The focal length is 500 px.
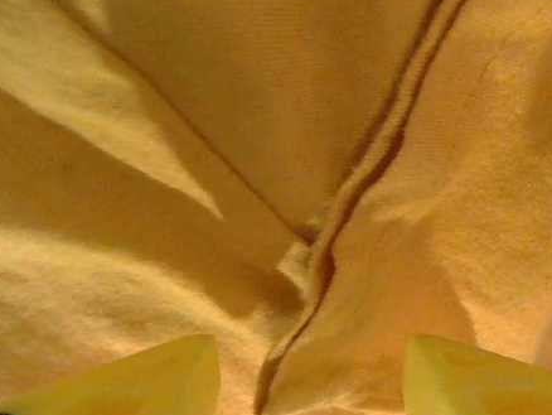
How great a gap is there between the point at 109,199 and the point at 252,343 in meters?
0.044

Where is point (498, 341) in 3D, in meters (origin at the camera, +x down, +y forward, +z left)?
(0.033, 0.119, -0.054)

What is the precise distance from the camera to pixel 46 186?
0.085 m

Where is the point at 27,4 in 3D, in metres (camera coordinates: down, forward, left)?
(-0.028, 0.069, 0.035)

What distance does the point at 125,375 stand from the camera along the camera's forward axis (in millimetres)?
77

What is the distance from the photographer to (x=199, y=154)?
0.087 m

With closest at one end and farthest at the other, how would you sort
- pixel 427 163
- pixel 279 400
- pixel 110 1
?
pixel 110 1, pixel 427 163, pixel 279 400

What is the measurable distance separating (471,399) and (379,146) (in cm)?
4.5

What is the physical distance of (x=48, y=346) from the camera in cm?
10.4

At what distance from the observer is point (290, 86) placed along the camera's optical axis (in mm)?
84

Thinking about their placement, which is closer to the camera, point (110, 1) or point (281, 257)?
point (110, 1)

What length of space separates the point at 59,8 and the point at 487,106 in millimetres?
75

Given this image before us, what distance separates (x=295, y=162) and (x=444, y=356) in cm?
4.2

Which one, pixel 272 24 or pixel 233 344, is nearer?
pixel 272 24

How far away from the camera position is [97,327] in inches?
4.07

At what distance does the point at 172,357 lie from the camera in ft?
0.273

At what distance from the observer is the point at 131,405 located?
0.238ft

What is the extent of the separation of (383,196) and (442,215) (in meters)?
0.017

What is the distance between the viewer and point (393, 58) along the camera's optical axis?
8.4 cm

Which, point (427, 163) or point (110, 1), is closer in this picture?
point (110, 1)

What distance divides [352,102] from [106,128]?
0.138ft

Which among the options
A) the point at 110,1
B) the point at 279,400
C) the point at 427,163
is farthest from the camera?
the point at 279,400

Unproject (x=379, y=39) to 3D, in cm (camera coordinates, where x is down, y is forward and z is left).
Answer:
(-2.9, 8.2, -1.8)
